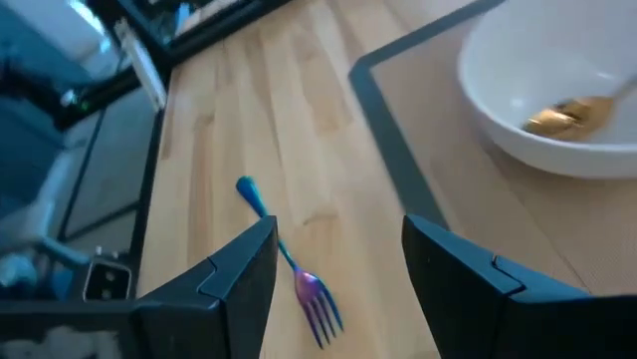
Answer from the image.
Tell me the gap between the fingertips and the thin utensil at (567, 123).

That's about 20.1 cm.

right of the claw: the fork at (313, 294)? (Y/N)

N

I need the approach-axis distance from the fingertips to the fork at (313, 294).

Roughly 10.7 cm ahead of the tips.

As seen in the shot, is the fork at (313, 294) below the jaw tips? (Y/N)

Y.

